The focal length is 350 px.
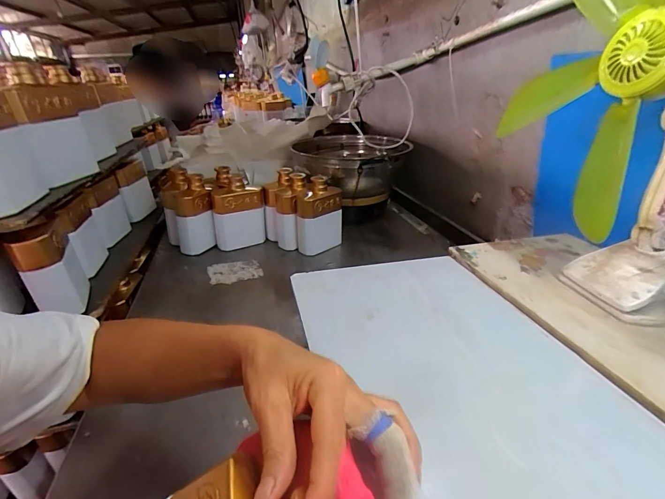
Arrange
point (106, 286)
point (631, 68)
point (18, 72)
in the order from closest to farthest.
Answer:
point (631, 68), point (18, 72), point (106, 286)

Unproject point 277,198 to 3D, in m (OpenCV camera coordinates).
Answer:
(-0.125, -0.118, 0.797)

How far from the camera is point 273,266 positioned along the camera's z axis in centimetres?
76.2

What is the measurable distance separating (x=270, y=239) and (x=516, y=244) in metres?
0.541

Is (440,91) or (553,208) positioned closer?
(553,208)

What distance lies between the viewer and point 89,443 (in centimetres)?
38.9

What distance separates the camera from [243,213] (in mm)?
801

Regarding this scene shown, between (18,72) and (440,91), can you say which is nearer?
(18,72)

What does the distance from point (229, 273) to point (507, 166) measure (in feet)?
1.907

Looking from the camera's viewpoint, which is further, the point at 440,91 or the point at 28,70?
the point at 440,91

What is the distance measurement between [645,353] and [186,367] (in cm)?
40.6

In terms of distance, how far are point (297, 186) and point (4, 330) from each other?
0.585m

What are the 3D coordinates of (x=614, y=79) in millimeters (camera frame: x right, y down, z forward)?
(253, -152, 311)

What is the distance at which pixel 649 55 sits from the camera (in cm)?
28.5

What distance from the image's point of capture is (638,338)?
333 mm

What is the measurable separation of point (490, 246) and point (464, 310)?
0.133 m

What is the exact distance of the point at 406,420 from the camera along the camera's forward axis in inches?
9.22

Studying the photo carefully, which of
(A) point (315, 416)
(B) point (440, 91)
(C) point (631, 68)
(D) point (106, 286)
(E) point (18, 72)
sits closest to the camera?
(A) point (315, 416)

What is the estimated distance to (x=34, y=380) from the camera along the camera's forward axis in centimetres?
26.0

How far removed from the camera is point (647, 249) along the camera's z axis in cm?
36.9

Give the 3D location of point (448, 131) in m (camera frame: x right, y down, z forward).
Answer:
(0.275, -0.280, 0.821)

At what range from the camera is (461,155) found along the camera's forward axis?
81.0 cm

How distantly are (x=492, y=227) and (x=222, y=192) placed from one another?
605mm
